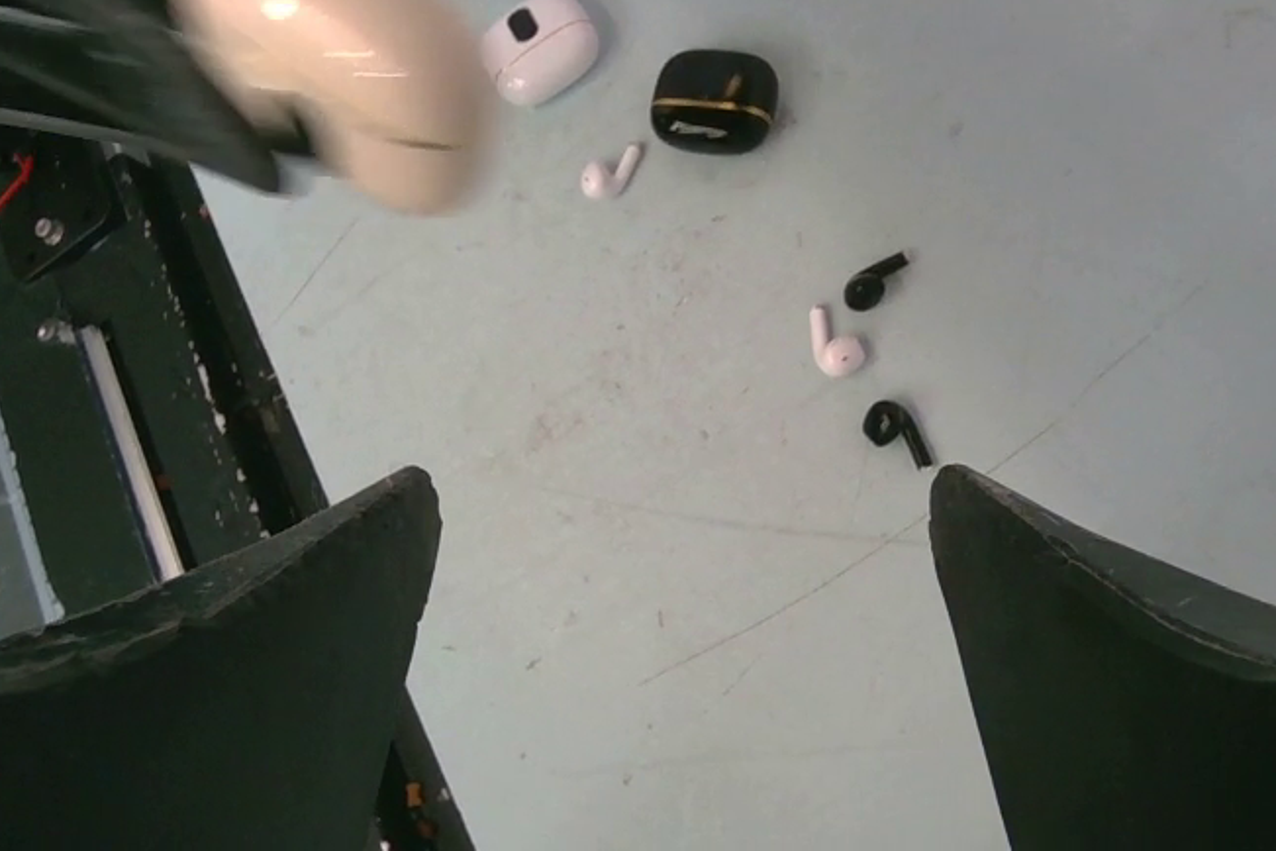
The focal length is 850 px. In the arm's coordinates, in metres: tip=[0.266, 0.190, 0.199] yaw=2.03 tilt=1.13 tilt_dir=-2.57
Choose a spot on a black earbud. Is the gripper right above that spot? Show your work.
Black earbud: pixel (863, 291)
Going straight down, the gripper lands at: (805, 536)
Error right in the picture ≈ 0.028 m
Error up in the picture ≈ 0.093 m
Picture right, in the arm's axes = (cos(yaw), sin(yaw)) = (cos(2.03), sin(2.03)) = (-0.443, 0.896)
Picture up, in the arm's axes = (-sin(yaw), cos(yaw)) = (-0.896, -0.443)
Move = error right × picture right + error up × picture up = 0.028 × (-0.443, 0.896) + 0.093 × (-0.896, -0.443) = (-0.096, -0.016) m
Goal = tip + move = (0.266, 0.190) + (-0.096, -0.016) = (0.170, 0.174) m
Distance to move = √((-0.096)² + (-0.016)²) = 0.097 m
Lined up (within 0.02 m)? 0.097 ≥ 0.02, so no
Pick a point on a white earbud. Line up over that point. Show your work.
White earbud: pixel (839, 355)
Going straight down, the gripper lands at: (805, 536)
Error right in the picture ≈ 0.018 m
Error up in the picture ≈ 0.068 m
Picture right, in the arm's axes = (cos(yaw), sin(yaw)) = (cos(2.03), sin(2.03)) = (-0.443, 0.896)
Picture up, in the arm's axes = (-sin(yaw), cos(yaw)) = (-0.896, -0.443)
Move = error right × picture right + error up × picture up = 0.018 × (-0.443, 0.896) + 0.068 × (-0.896, -0.443) = (-0.069, -0.014) m
Goal = tip + move = (0.266, 0.190) + (-0.069, -0.014) = (0.197, 0.176) m
Distance to move = √((-0.069)² + (-0.014)²) = 0.070 m
Lined up before the move (within 0.02 m)? 0.070 ≥ 0.02, so no
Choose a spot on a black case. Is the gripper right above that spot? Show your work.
Black case: pixel (720, 85)
Going straight down, the gripper lands at: (805, 536)
Error right in the picture ≈ -0.023 m
Error up in the picture ≈ 0.183 m
Picture right, in the arm's axes = (cos(yaw), sin(yaw)) = (cos(2.03), sin(2.03)) = (-0.443, 0.896)
Picture up, in the arm's axes = (-sin(yaw), cos(yaw)) = (-0.896, -0.443)
Move = error right × picture right + error up × picture up = -0.023 × (-0.443, 0.896) + 0.183 × (-0.896, -0.443) = (-0.154, -0.102) m
Goal = tip + move = (0.266, 0.190) + (-0.154, -0.102) = (0.112, 0.088) m
Distance to move = √((-0.154)² + (-0.102)²) = 0.185 m
Lined up (within 0.02 m)? 0.185 ≥ 0.02, so no
